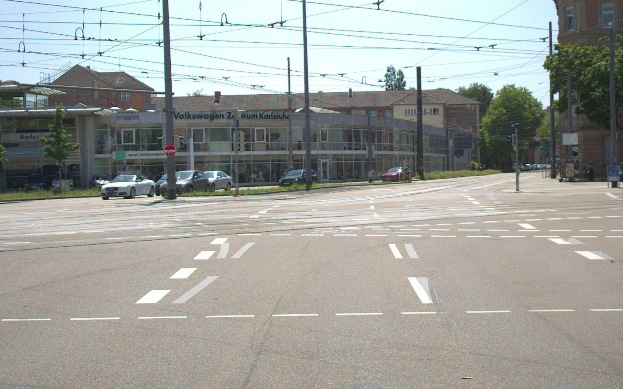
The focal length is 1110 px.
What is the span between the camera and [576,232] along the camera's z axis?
24816 mm

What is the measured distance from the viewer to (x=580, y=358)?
919 centimetres

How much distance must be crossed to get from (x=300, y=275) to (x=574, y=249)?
258 inches

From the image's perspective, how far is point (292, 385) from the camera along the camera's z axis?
8.00m

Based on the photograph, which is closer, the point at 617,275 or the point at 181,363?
the point at 181,363

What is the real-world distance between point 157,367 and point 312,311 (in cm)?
387

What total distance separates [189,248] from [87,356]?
11428mm

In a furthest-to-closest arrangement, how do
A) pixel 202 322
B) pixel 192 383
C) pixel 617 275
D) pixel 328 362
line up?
pixel 617 275, pixel 202 322, pixel 328 362, pixel 192 383

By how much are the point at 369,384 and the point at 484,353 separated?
1.69m

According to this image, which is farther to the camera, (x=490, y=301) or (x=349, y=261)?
(x=349, y=261)

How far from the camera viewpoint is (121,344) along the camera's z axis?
1009 cm

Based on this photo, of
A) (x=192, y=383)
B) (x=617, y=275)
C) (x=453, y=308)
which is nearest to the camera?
(x=192, y=383)

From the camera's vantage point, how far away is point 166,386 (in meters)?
7.99

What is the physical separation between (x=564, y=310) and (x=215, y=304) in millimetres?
3984

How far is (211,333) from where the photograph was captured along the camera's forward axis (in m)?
10.7

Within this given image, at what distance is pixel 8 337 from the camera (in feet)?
33.6

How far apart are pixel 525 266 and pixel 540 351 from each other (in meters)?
8.20

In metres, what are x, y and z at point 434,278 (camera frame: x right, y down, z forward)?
(1.79, 1.25, 15.88)

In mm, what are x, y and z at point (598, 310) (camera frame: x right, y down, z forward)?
(3216, 1331, 12385)

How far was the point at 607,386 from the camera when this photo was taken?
7842mm

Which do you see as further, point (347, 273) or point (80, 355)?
point (347, 273)

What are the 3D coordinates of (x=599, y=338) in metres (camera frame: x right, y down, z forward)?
(2.68, 1.36, 10.26)

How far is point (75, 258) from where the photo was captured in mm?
18964
